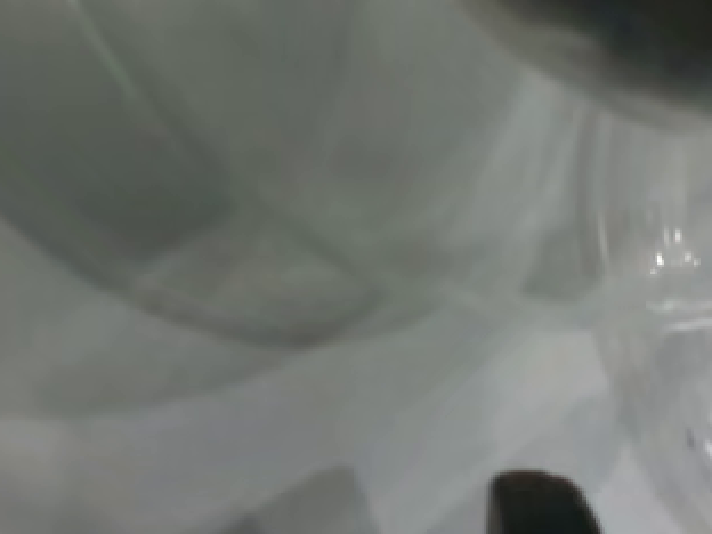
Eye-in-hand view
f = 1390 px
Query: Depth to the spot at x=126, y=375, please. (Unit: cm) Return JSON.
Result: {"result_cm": 13}
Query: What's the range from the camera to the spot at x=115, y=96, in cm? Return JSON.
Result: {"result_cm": 13}
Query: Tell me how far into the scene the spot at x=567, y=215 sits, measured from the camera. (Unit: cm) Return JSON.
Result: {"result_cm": 18}
